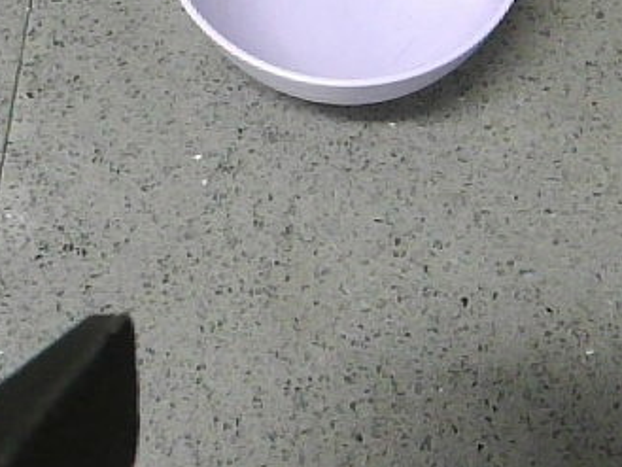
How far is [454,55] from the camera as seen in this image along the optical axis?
31.5 centimetres

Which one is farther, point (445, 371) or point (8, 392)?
point (445, 371)

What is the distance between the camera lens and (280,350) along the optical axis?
0.343m

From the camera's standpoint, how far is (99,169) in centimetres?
36.8

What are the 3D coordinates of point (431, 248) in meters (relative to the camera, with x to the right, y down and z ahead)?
(0.046, 0.006, 0.352)

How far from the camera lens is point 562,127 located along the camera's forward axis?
366mm

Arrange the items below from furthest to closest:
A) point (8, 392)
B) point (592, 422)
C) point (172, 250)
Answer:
point (172, 250)
point (592, 422)
point (8, 392)

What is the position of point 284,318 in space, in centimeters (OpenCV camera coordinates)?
(-0.9, 3.1, 34.6)

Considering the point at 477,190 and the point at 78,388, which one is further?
the point at 477,190

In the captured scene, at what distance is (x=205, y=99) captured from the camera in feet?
1.229

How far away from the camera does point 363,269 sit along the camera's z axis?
0.351 meters

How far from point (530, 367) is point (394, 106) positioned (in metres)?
0.113

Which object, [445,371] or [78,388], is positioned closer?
[78,388]

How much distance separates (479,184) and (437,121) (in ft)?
0.100

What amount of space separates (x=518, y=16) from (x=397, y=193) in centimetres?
9.6

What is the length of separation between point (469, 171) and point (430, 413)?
0.093 metres

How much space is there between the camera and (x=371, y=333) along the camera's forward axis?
0.343 metres

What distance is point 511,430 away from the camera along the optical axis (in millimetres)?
331

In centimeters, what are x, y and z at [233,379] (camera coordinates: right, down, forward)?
(-2.7, 5.1, 34.0)

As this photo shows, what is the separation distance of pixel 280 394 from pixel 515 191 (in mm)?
116

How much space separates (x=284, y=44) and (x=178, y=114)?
1.97 inches

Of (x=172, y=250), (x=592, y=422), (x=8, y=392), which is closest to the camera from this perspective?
(x=8, y=392)

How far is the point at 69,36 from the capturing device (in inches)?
15.26
